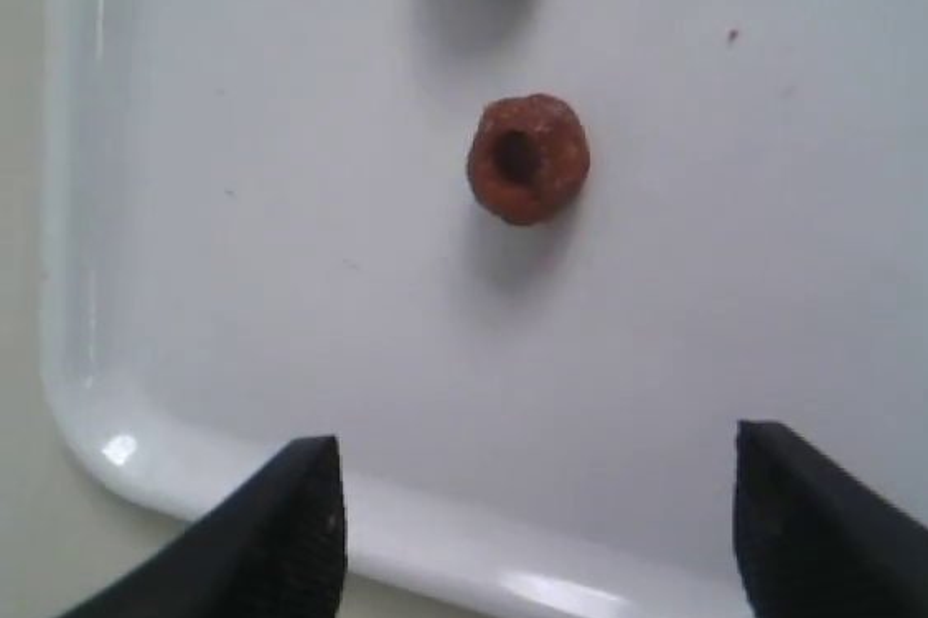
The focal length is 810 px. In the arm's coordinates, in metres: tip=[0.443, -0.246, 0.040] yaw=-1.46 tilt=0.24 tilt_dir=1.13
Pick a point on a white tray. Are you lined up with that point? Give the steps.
White tray: at (808, 243)
Going straight down, the gripper lands at: (587, 358)
Gap right in the picture ≈ 0.043 m
Gap up in the picture ≈ 0.026 m
Picture right, in the arm's axes = (cos(yaw), sin(yaw)) = (cos(-1.46), sin(-1.46)) = (0.111, -0.994)
Picture up, in the arm's axes = (-sin(yaw), cos(yaw)) = (0.994, 0.111)
Move = gap right × picture right + gap up × picture up = 0.043 × (0.111, -0.994) + 0.026 × (0.994, 0.111) = (0.031, -0.040) m
Target = tip + move = (0.443, -0.246) + (0.031, -0.040) = (0.474, -0.286) m
Length of the move = √(0.031² + (-0.040)²) = 0.051 m
Lined up (within 0.02 m)? 0.051 ≥ 0.02, so no
